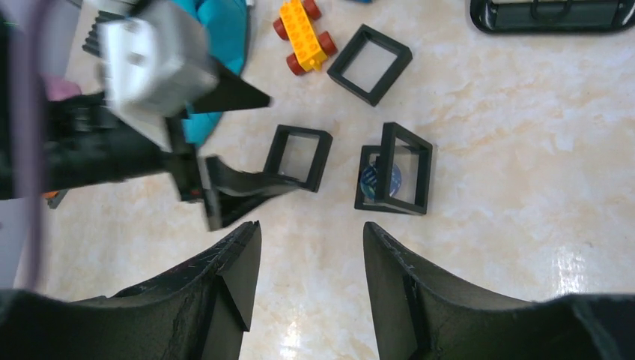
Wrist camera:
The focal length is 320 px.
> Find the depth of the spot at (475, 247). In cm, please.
29.2 cm.
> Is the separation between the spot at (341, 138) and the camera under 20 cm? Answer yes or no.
No.
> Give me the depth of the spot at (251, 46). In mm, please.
473 mm.
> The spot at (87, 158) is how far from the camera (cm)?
20.3 cm.
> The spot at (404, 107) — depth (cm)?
34.9 cm.
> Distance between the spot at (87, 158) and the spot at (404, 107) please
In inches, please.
11.4 in.
